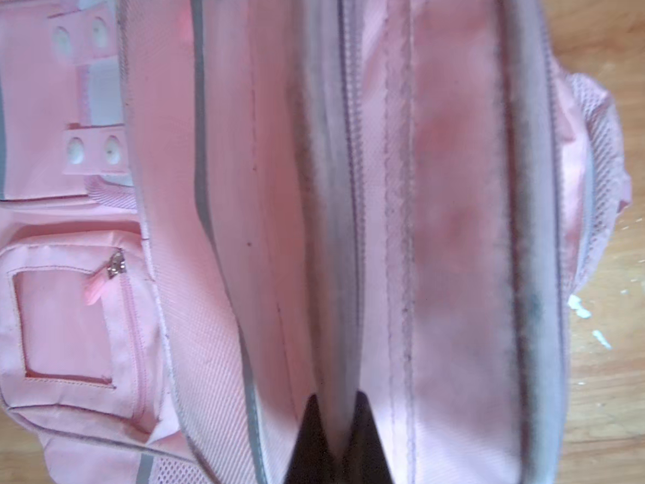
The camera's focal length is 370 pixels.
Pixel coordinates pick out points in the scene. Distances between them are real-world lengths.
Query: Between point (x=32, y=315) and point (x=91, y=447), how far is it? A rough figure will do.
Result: 8 centimeters
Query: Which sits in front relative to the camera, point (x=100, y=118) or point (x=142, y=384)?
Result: point (x=100, y=118)
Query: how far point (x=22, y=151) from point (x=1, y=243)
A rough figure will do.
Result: 6 centimeters
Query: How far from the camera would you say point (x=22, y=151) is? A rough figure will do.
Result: 21 centimeters
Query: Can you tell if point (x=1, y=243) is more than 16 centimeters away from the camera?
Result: yes
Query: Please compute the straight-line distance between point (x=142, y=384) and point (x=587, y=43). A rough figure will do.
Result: 38 centimeters
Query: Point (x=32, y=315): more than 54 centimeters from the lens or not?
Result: no
